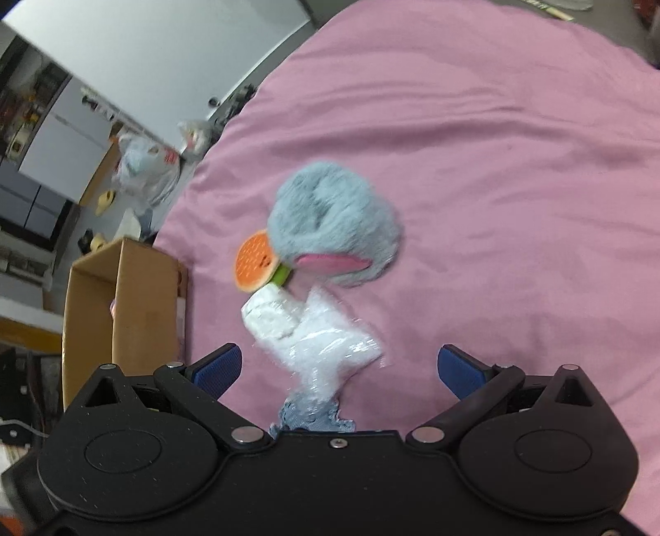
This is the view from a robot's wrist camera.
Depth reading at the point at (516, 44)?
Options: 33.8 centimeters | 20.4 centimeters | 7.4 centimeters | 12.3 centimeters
20.4 centimeters
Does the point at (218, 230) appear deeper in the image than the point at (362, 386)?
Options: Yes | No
Yes
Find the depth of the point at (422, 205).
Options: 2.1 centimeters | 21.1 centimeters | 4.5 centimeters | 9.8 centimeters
21.1 centimeters
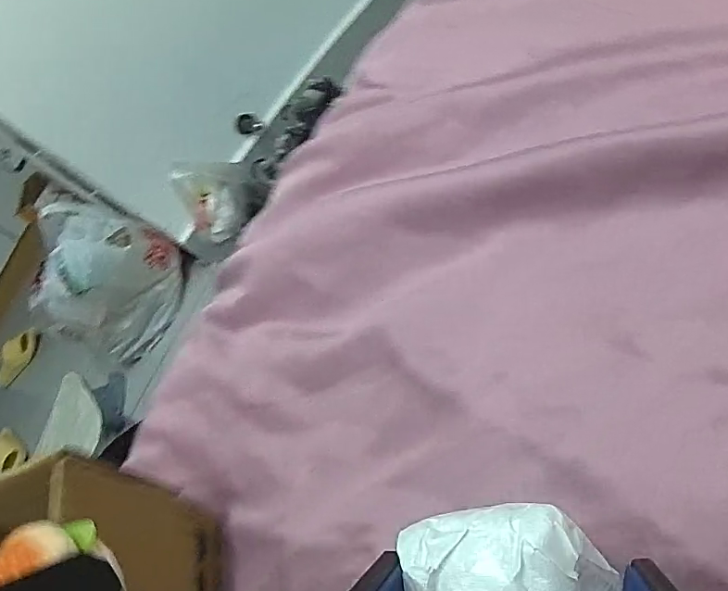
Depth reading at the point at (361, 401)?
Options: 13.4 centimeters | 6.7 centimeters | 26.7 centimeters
26.7 centimeters
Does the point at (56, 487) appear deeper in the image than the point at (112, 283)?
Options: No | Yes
No
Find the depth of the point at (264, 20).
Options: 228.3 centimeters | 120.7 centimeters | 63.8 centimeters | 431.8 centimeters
120.7 centimeters
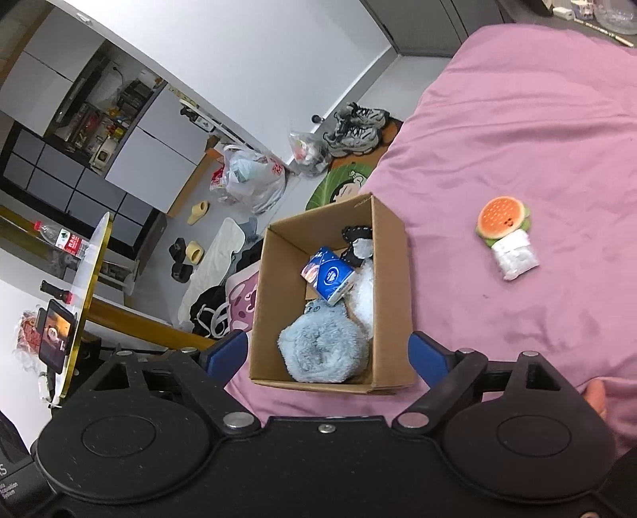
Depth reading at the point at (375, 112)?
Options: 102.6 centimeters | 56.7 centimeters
102.6 centimeters
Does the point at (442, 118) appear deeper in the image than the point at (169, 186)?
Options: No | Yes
No
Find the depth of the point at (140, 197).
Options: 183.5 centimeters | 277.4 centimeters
183.5 centimeters
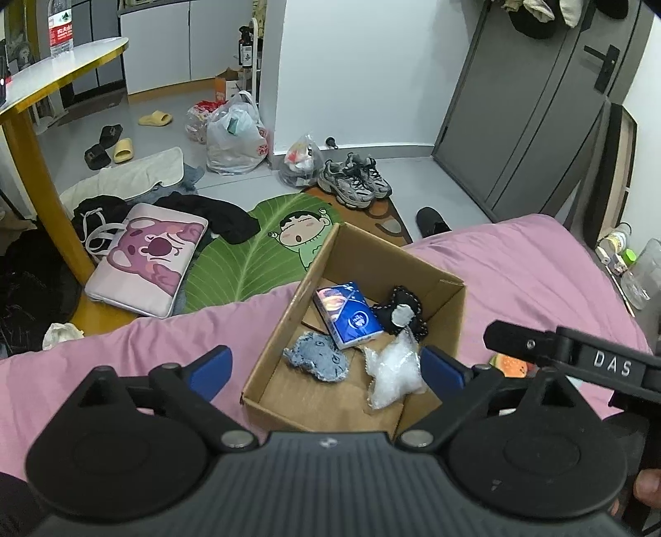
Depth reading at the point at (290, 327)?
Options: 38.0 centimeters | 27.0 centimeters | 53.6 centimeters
27.0 centimeters
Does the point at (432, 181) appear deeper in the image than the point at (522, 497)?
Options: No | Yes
Yes
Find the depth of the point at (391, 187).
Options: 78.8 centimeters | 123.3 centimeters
123.3 centimeters
